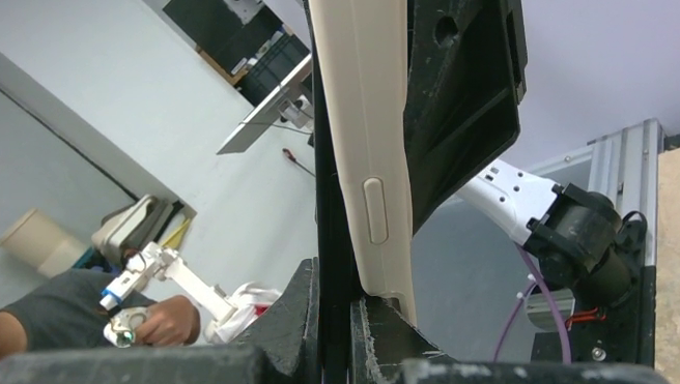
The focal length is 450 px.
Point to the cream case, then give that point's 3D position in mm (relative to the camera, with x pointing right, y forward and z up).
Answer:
(365, 114), at (5, 83, 14)

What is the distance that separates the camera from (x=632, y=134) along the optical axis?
665mm

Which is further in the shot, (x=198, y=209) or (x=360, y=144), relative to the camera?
(x=198, y=209)

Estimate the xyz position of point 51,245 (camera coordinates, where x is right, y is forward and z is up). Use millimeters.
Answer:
(-1386, 2132, -259)

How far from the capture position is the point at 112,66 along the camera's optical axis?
254.4cm

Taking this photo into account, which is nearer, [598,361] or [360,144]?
[360,144]

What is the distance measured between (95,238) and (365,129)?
264.7 centimetres

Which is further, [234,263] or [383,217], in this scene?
[234,263]

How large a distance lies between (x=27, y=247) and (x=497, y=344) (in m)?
2.27

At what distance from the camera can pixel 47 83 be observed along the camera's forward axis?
230.4cm

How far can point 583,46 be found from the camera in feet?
2.06

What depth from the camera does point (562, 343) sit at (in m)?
0.49

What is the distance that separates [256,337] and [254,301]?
1023mm

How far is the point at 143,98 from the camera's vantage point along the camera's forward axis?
261.4 cm

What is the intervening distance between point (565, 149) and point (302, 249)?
2.42 m

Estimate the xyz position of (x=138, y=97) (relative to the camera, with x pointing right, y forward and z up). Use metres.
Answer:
(-1.154, 2.589, 0.537)

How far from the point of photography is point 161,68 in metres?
2.74

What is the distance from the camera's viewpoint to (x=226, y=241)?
106.42 inches
